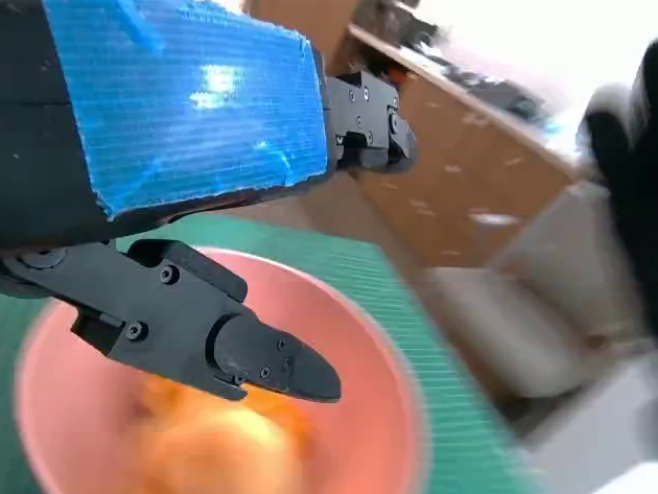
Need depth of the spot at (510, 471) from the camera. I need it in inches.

13.6

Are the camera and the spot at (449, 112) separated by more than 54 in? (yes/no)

Yes

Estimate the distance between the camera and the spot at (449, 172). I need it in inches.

80.0

